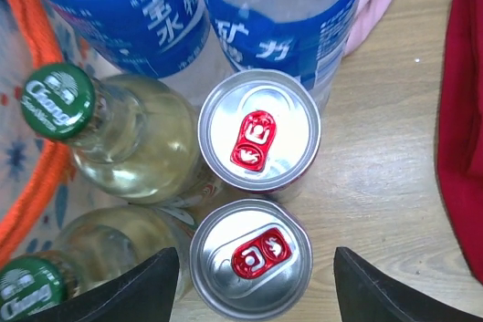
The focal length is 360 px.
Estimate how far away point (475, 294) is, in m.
0.270
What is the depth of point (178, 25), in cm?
16.0
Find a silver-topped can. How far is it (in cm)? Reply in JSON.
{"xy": [251, 255], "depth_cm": 14.9}
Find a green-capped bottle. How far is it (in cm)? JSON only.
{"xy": [130, 129], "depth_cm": 14.8}
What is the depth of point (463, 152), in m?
0.264
